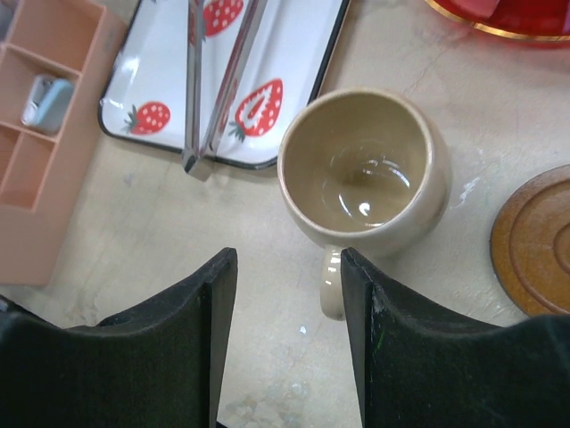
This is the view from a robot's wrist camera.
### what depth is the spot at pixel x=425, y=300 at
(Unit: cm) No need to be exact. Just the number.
9

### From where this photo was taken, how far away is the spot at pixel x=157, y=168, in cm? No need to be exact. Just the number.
37

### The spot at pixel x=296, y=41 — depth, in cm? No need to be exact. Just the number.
33

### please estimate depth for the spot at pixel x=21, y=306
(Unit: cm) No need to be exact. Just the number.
42

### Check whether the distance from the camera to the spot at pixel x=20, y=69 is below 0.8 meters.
Yes.

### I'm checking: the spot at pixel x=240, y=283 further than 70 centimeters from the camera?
No.

